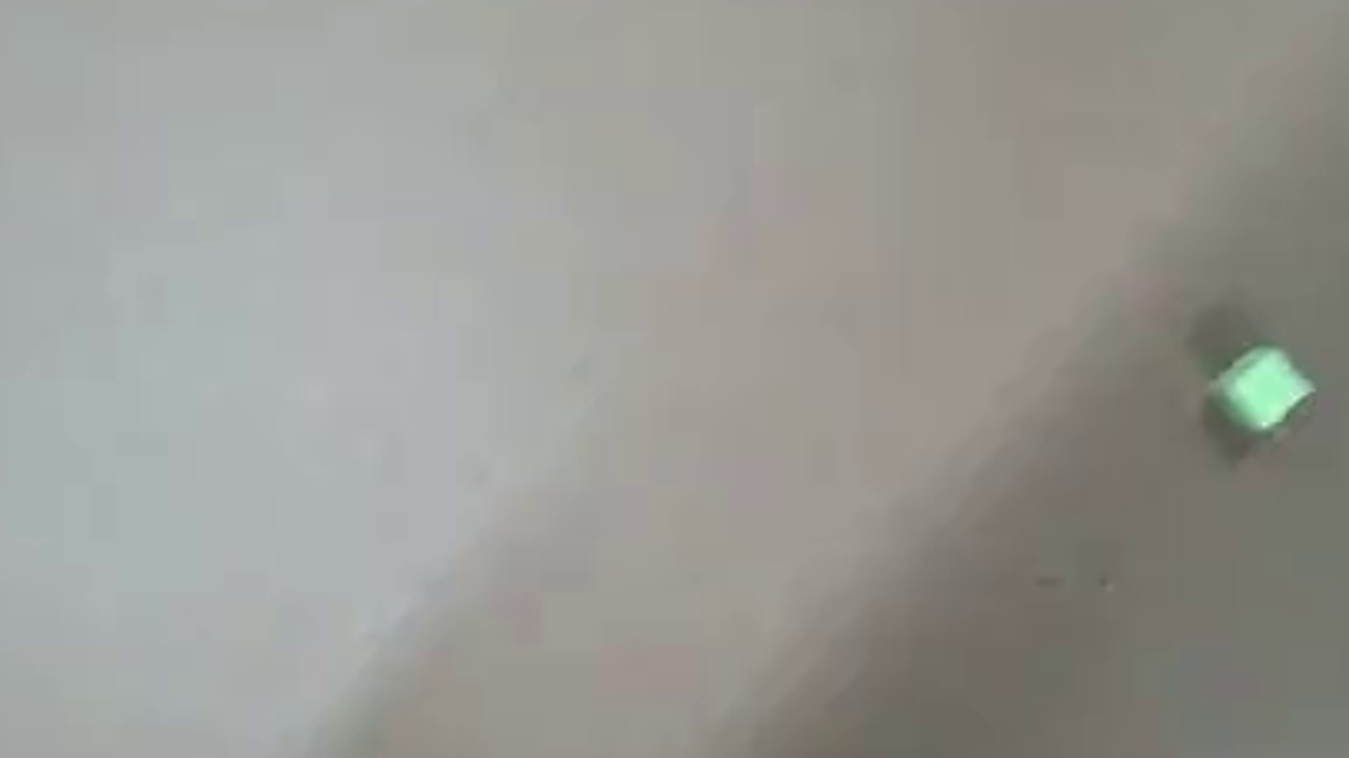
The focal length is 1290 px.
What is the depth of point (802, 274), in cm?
46.4
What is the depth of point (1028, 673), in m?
0.489
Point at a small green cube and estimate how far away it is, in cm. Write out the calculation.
Location: (1260, 390)
Opposite edges: (1231, 420), (1292, 359)
Apparent size = sqrt((1292 - 1231)^2 + (420 - 359)^2) = 86 px
Physical size ≈ 2.9 cm
Depth = focal length * physical size / apparent size = 1290 * 2.9 / 86 = 43.5 cm
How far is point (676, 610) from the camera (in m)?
0.487
